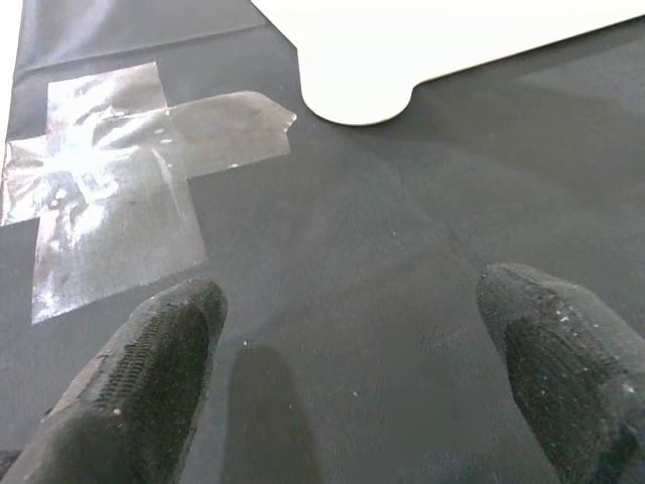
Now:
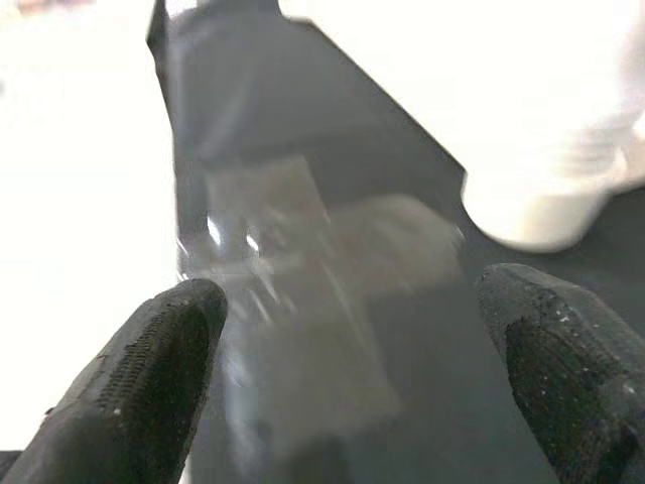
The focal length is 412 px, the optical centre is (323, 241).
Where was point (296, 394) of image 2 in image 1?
[106, 261]
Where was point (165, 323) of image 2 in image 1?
on the gripper
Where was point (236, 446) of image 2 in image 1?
[33, 309]
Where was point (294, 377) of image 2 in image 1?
[106, 247]
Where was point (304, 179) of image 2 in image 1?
[151, 80]
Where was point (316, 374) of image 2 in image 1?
[128, 242]
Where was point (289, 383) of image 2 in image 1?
[100, 253]
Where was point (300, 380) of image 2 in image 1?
[112, 249]
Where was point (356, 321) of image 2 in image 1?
[176, 194]
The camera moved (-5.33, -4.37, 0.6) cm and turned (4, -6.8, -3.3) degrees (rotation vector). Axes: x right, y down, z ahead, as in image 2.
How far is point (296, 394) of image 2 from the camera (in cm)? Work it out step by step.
Match in image 1: (106, 261)
Lens distortion: small
Corrected for the turn = (106, 261) rotated by (-4, 6.8, 3.3) degrees = (163, 278)
Parallax in x = 163 - 296 = -133 px
Pixels from centre = 163 - 323 = -160 px
Depth = (focal length × move right - pixels from centre × move ahead) / parallax = (412 × (-5.33) - (-160) × 0.6) / (-133) = (-2195.96 - (-96)) / (-133) = -2099.96 / (-133) = 15.8 cm
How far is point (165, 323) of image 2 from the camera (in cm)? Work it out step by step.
Match in image 1: it moves with the camera, so can't triangulate
Depth ≈ 7.5 cm
